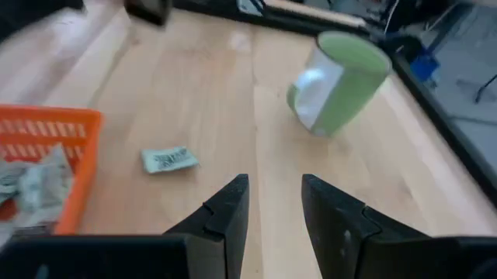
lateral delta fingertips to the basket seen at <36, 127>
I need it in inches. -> Close to 7.1 inches left.
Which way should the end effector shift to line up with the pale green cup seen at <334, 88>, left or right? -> It's right for the pale green cup seen at <334, 88>.
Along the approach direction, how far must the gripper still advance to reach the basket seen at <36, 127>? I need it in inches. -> 3.7 inches in the pointing direction.
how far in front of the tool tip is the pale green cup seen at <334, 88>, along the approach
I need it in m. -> Something like 0.173 metres.
